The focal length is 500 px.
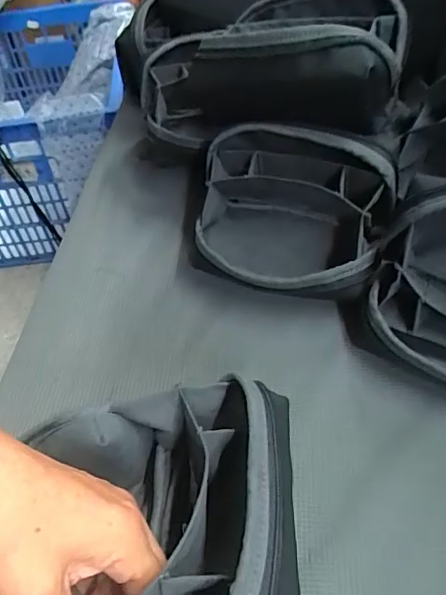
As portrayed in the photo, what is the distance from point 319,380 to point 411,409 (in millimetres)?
71

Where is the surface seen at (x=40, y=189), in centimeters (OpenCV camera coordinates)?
(-59.4, -35.0, 161.4)

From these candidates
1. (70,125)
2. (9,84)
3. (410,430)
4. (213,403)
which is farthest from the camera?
(9,84)

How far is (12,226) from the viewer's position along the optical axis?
5.609 ft

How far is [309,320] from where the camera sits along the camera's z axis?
1.442ft

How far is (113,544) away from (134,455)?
0.097 m

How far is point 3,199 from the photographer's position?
64.50 inches

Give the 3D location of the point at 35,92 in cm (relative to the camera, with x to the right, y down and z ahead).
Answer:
(-94.1, -102.8, 250.8)

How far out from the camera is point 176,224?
0.546 meters

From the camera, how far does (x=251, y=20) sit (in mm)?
485

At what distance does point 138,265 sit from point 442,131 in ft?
1.043

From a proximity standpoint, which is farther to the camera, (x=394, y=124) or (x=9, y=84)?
(x=9, y=84)

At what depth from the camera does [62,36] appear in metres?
2.307

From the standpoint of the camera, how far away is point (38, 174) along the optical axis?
1563mm

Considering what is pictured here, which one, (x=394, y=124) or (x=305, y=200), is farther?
(x=394, y=124)

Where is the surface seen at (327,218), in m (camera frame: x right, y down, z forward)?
(0.095, -0.071, 0.459)

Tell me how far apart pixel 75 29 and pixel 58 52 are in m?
0.183

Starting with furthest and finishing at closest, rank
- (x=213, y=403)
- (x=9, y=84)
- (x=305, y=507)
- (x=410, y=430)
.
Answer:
(x=9, y=84), (x=410, y=430), (x=305, y=507), (x=213, y=403)

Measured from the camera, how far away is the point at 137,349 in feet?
1.453

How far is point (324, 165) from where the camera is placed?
0.433m

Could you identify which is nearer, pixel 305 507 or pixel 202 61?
pixel 305 507

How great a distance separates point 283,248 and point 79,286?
0.660 feet

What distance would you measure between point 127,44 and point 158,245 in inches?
12.81
